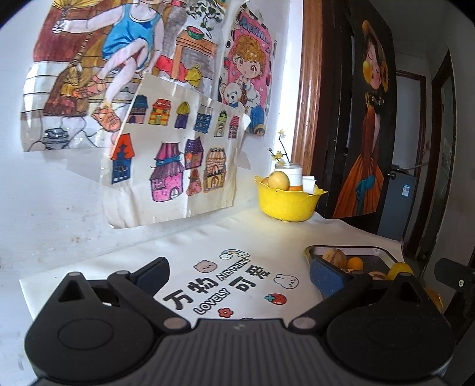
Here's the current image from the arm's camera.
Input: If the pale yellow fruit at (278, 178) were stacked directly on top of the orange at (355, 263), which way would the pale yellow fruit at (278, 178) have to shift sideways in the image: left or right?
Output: Right.
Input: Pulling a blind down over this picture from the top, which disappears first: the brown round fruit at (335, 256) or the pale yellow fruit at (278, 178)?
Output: The pale yellow fruit.
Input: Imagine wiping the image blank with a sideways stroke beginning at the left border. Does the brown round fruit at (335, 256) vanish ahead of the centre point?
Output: No.
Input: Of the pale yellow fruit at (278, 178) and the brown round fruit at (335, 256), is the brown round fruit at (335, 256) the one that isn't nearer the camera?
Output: No.
